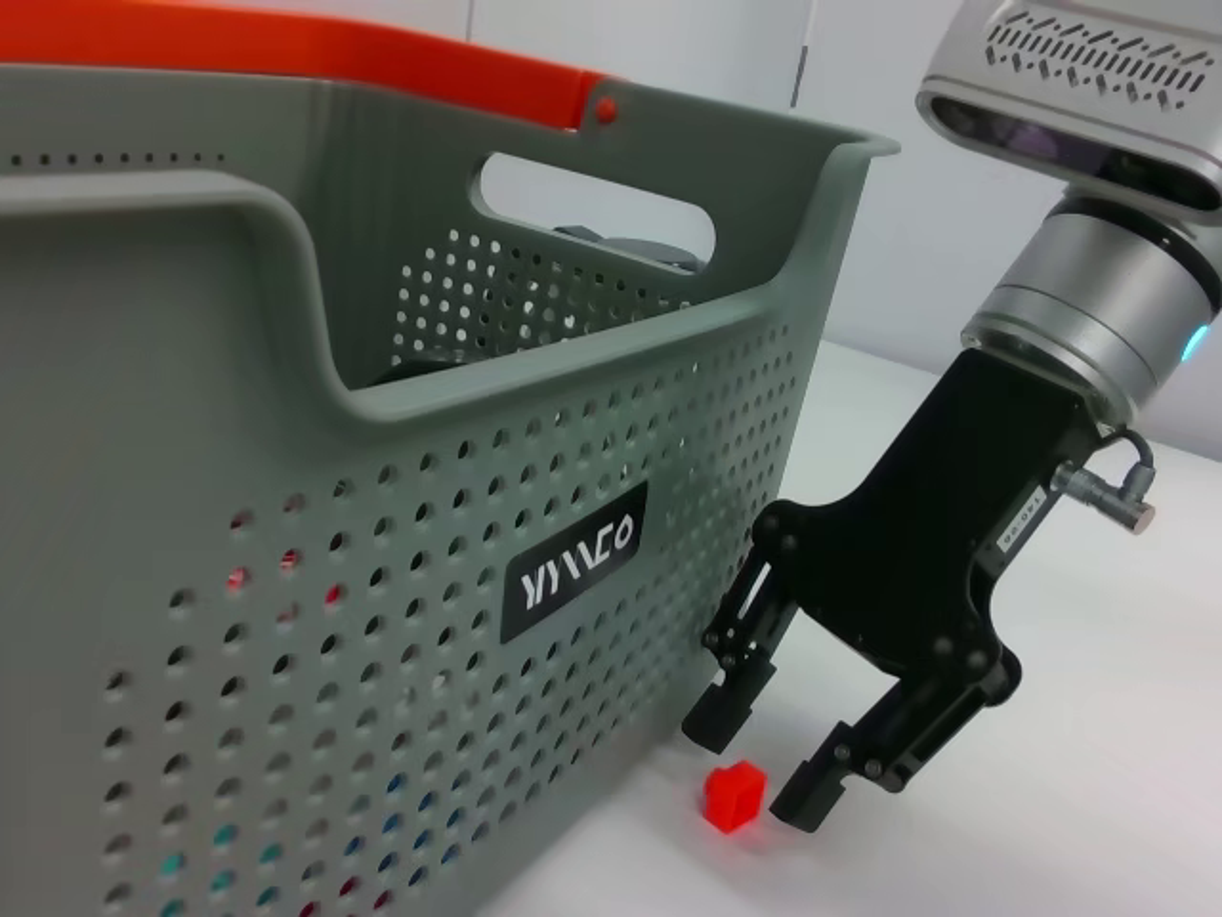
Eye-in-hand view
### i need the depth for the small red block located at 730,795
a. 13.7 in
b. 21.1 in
a

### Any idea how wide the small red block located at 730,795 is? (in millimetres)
18 mm

